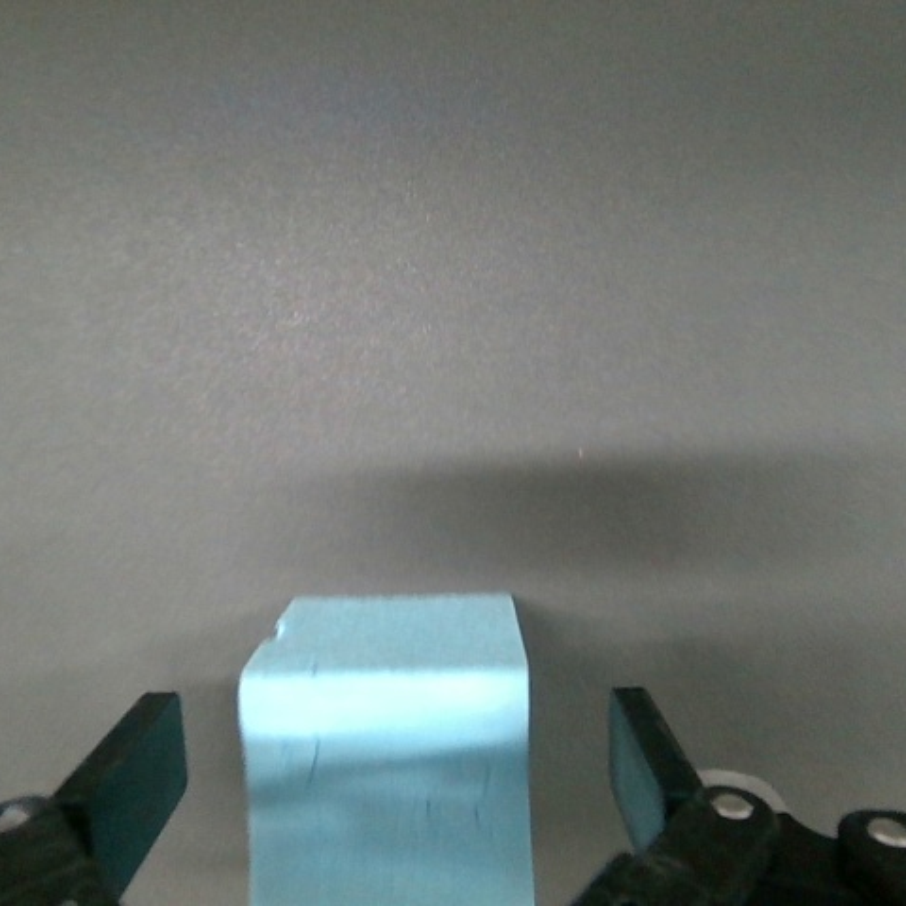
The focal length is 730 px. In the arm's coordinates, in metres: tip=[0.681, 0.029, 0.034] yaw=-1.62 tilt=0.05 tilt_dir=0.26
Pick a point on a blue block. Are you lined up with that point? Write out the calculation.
Blue block: pixel (387, 746)
Going straight down, the gripper lands at: (399, 737)
Gap right in the picture ≈ 0.001 m
Gap up in the picture ≈ 0.009 m
Picture right, in the arm's axes = (cos(yaw), sin(yaw)) = (cos(-1.62), sin(-1.62)) = (-0.049, -0.999)
Picture up, in the arm's axes = (-sin(yaw), cos(yaw)) = (0.999, -0.049)
Move = gap right · picture right + gap up · picture up = 0.001 · (-0.049, -0.999) + 0.009 · (0.999, -0.049) = (0.009, -0.001) m
New position = tip + move = (0.681, 0.029) + (0.009, -0.001) = (0.690, 0.028) m
Distance to move = √(0.009² + (-0.001)²) = 0.009 m
Lined up (within 0.02 m)? 0.009 < 0.02, so yes
